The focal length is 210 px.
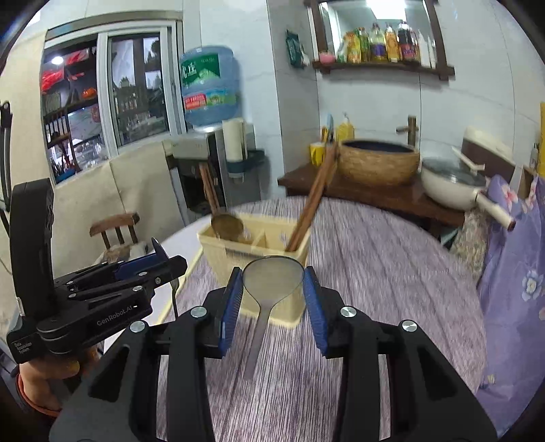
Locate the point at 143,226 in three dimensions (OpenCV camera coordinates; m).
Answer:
(-0.660, 0.034, 0.924)

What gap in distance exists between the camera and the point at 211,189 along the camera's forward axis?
0.295 meters

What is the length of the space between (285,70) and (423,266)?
0.928m

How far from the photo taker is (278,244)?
30.3 centimetres

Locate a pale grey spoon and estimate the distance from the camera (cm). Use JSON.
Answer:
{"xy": [273, 282], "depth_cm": 12.0}

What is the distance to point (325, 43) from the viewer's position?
0.834 m

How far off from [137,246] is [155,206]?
0.306 metres

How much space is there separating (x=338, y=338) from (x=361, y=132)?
1173 mm

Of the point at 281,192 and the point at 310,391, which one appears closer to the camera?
the point at 310,391

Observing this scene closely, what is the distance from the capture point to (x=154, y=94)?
2.779 ft

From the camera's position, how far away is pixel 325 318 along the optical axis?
74 millimetres

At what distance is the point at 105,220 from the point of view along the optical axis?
26.83 inches

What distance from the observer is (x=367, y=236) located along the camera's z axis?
1.582 ft

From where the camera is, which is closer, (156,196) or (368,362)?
(368,362)

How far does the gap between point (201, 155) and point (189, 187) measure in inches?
10.59

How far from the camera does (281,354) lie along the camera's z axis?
0.256 meters

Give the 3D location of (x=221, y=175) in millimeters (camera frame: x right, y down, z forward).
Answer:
(-221, -189, 870)
